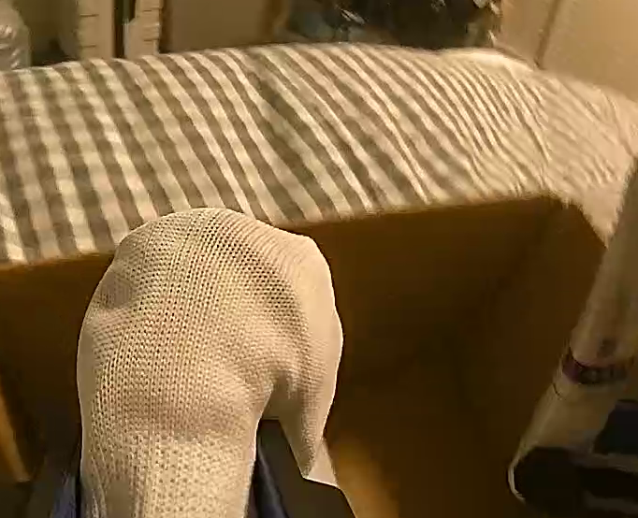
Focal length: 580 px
Is the white knitted sock at column 199, row 447 more distant from the camera than 0.21 meters? (yes/no)
no
What depth would a depth sensor at the camera report for the spot at pixel column 602, row 219? Report lengths in m. Tell me briefly.
0.37 meters.
When you look at this picture and think about how far things are from the camera, which would you say is nearer, the spot at pixel column 451, row 235 or the spot at pixel column 166, row 407? Answer in a sentence.
The spot at pixel column 166, row 407 is closest.
Camera-to-spot at pixel column 330, row 292 range? Report lengths in m. Tell me briefly.
Maybe 0.13 meters.
depth check: the spot at pixel column 523, row 218 beyond the spot at pixel column 243, row 478? (yes/no)
yes
